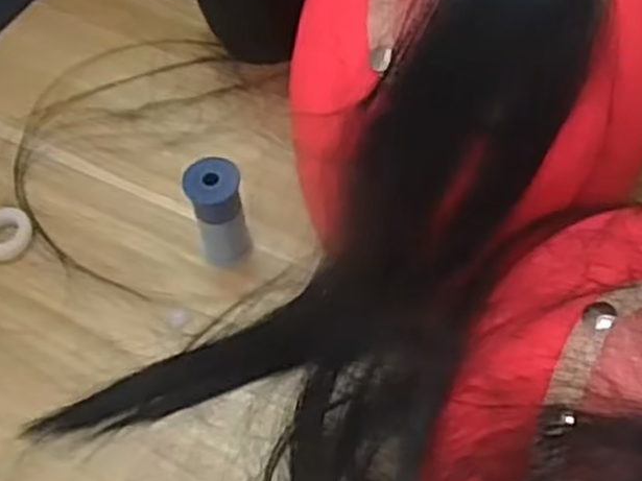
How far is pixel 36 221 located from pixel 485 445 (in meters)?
0.240

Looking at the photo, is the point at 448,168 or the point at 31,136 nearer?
the point at 448,168

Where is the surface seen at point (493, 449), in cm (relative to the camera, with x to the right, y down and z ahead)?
(4.6, 5.5, 22.1)

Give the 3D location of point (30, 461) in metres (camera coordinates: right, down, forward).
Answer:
(-0.106, 0.081, 0.325)

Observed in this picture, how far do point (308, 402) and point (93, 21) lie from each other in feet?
0.821

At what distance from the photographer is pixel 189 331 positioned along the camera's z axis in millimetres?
349

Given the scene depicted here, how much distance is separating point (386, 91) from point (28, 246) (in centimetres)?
18.4

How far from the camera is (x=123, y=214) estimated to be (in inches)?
15.04

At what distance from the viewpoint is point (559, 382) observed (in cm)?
21.5

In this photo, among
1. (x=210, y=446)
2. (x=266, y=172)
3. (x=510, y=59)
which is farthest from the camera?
(x=266, y=172)

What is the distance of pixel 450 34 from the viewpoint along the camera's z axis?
27.8 cm

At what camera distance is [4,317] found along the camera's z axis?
0.360m

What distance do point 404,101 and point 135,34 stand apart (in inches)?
8.18

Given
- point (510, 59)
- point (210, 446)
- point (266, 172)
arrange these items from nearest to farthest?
1. point (510, 59)
2. point (210, 446)
3. point (266, 172)

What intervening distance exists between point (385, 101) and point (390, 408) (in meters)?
0.107

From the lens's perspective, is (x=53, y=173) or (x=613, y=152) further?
(x=53, y=173)

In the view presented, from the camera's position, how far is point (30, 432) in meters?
0.328

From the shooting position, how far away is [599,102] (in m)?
0.290

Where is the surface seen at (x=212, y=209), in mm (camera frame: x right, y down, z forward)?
(-43, -13, 335)

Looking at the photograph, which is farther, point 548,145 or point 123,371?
point 123,371

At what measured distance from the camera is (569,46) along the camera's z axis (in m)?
0.282

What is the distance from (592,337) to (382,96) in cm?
11.3

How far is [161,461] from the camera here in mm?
322
